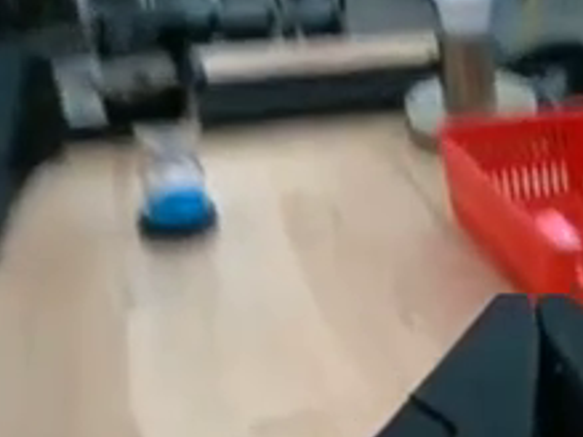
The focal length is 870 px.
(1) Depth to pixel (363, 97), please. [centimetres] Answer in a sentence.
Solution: The camera is separated from pixel (363, 97) by 65.9 cm.
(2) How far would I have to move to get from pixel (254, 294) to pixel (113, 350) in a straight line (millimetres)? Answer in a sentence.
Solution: The segment joining pixel (254, 294) and pixel (113, 350) has a length of 76 mm.
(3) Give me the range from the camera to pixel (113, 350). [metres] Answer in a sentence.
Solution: Along the camera's viewing axis, pixel (113, 350) is 0.426 m out.
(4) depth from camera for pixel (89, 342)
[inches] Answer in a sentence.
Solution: Pixel (89, 342) lies at roughly 17.1 in from the camera.
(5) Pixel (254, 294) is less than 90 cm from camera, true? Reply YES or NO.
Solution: YES
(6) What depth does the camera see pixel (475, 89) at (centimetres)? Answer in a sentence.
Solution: From where the picture was taken, pixel (475, 89) is about 59.5 cm away.
